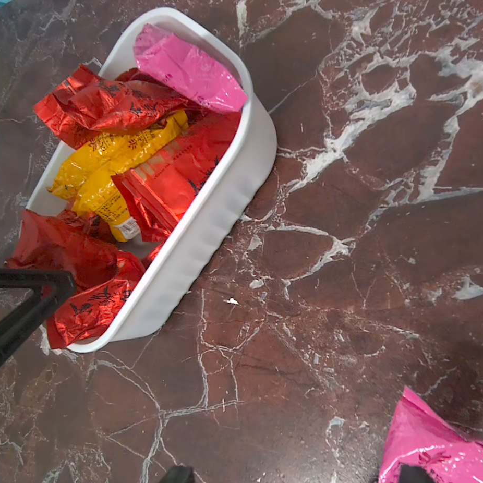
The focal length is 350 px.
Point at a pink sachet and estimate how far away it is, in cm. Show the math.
Pixel: (171, 60)
Edge pixels: (178, 92), (202, 50)
Apparent span = √((202 − 178)² + (92 − 50)²) = 48 px
Actual span ≈ 2.8 cm
Distance from the camera = focal length × actual span ÷ apparent span = 350 × 2.8 ÷ 48 = 20.4 cm
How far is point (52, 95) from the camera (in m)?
0.268
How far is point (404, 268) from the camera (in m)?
0.239
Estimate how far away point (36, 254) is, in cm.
28.4
